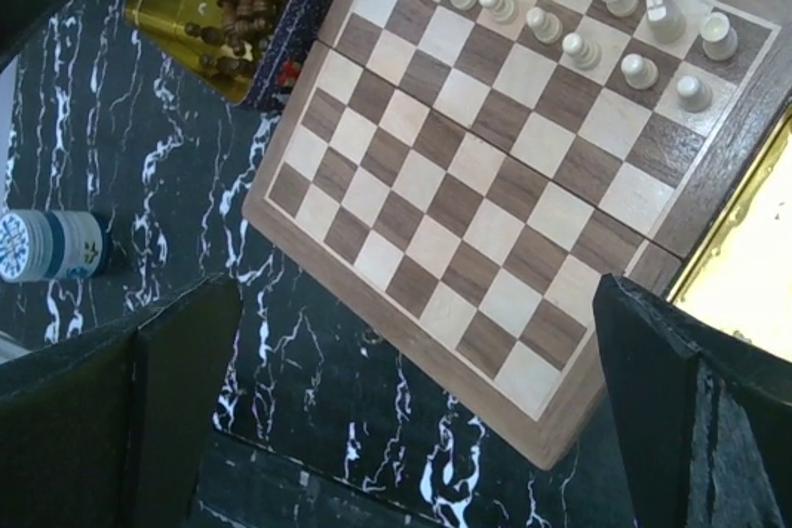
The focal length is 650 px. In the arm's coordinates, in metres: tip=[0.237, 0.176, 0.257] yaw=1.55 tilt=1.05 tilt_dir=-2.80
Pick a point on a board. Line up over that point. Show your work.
Board: at (482, 177)
Spot straight below the gripper: (656, 268)
Error right in the image: about -0.092 m
Error up in the image: about 0.054 m
Image right, in the arm's axes = (cos(yaw), sin(yaw)) = (cos(1.55), sin(1.55)) = (0.021, 1.000)
Image up, in the arm's axes = (-sin(yaw), cos(yaw)) = (-1.000, 0.021)
Move = error right * image right + error up * image up = -0.092 * (0.021, 1.000) + 0.054 * (-1.000, 0.021) = (-0.056, -0.091) m
New position = tip + move = (0.237, 0.176) + (-0.056, -0.091) = (0.181, 0.085) m
Length of the move = sqrt((-0.056)^2 + (-0.091)^2) = 0.107 m
Lined up to begin with (within 0.02 m)? 0.107 >= 0.02, so no
